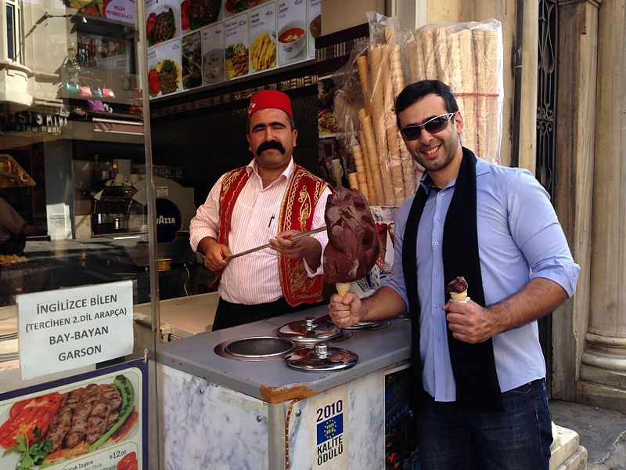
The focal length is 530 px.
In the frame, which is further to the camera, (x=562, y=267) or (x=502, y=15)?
(x=502, y=15)

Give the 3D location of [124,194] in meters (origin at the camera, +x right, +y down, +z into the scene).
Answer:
(-0.60, -0.13, 1.67)

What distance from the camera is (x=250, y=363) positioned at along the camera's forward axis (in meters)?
2.02

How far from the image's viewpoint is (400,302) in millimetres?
2480

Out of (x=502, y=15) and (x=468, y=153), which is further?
(x=502, y=15)

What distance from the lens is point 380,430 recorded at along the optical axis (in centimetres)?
220

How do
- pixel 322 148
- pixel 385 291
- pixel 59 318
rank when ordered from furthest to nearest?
pixel 322 148 > pixel 385 291 > pixel 59 318

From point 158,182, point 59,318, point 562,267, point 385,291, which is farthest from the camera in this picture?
point 158,182

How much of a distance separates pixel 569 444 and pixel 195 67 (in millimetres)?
5106

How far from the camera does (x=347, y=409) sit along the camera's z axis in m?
2.01

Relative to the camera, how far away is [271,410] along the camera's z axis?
5.65 feet

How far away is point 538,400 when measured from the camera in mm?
2131

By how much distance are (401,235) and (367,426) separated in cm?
87

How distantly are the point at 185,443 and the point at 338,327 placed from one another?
2.79 feet

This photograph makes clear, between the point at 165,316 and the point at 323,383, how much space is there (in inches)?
94.7

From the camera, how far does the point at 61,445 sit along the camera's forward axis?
5.57ft

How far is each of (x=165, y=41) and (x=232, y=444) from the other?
5455 mm

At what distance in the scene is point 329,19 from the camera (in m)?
3.95

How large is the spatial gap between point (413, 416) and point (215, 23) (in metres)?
4.64

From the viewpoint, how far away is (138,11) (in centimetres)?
183

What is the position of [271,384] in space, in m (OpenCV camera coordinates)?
(-0.14, 0.50, 1.76)

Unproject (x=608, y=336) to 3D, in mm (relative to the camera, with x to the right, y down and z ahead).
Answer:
(2809, 964, 5020)

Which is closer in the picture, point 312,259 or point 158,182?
point 312,259
